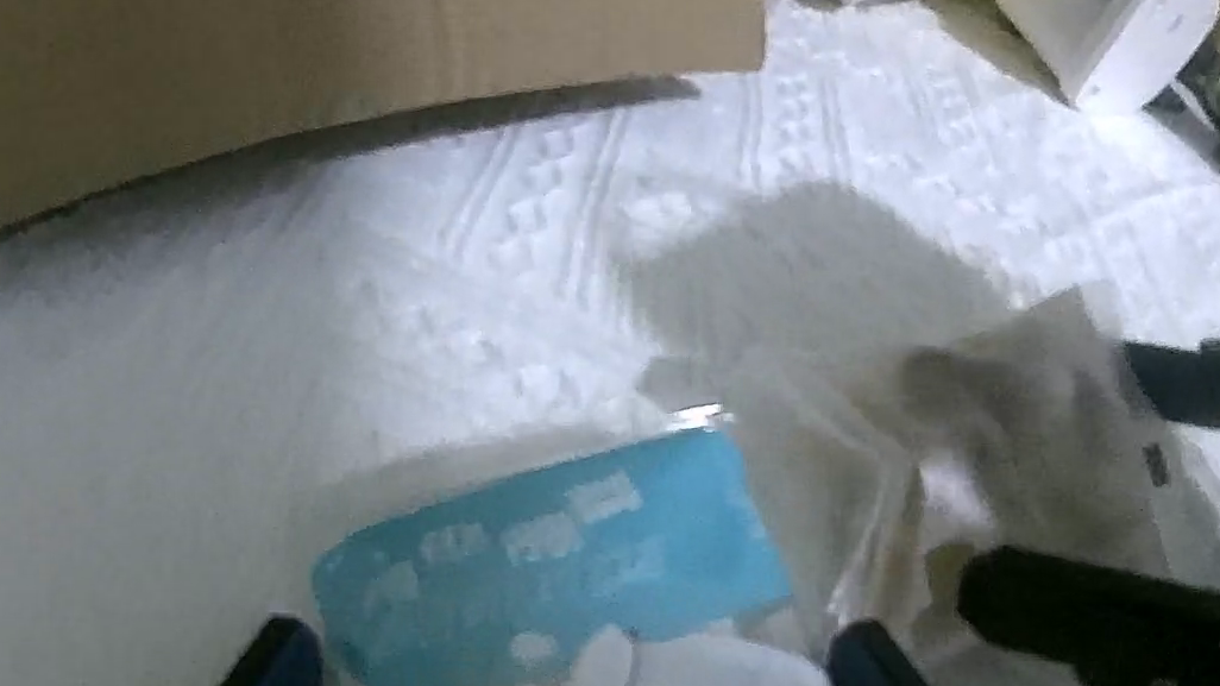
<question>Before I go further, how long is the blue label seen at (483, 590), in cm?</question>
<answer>6.9 cm</answer>
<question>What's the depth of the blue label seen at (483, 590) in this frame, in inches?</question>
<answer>4.0 in</answer>
